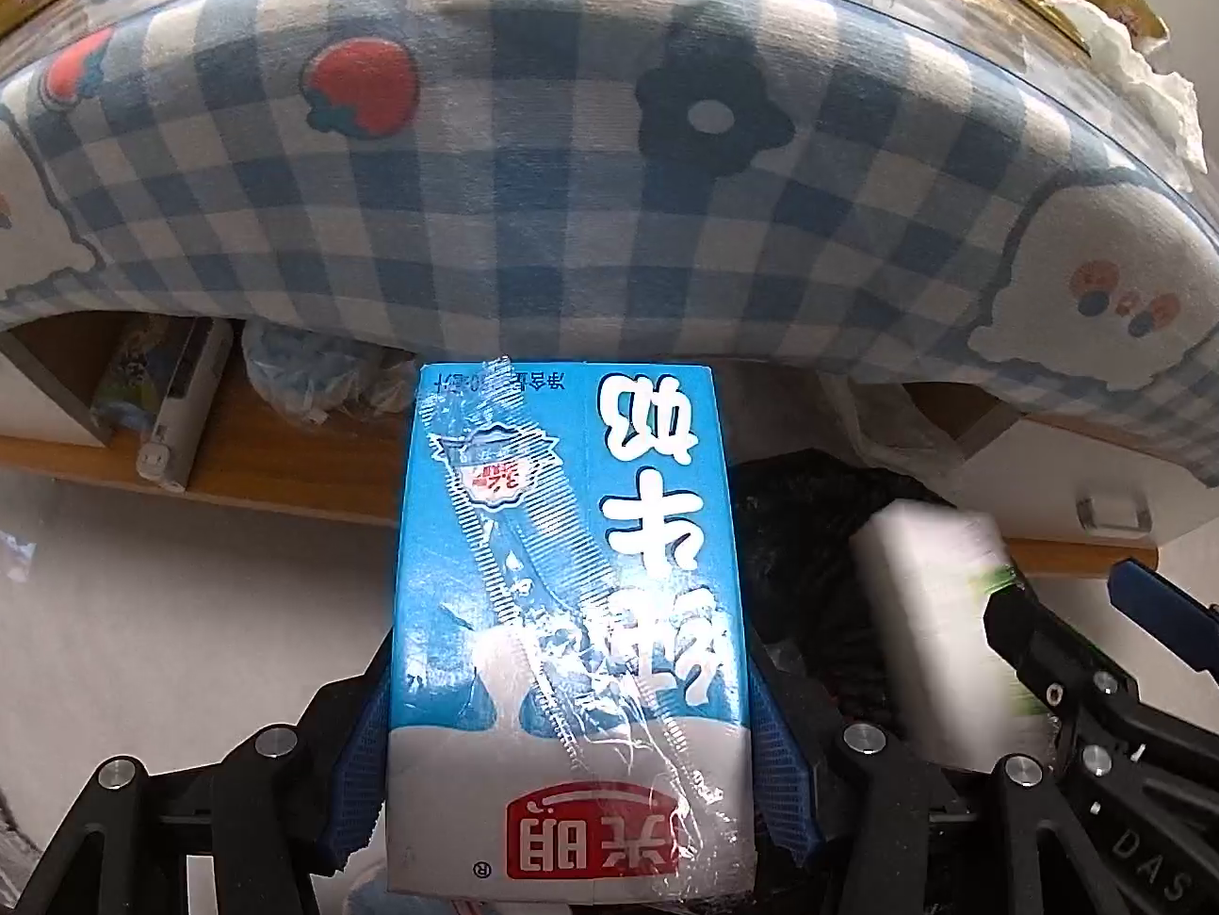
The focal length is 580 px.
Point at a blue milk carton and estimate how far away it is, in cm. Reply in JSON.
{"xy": [570, 741], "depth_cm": 9.0}
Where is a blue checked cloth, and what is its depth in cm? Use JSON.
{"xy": [690, 115], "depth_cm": 8.7}
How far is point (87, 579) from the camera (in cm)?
46.1
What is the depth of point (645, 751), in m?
0.090
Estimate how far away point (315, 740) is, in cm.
7.6
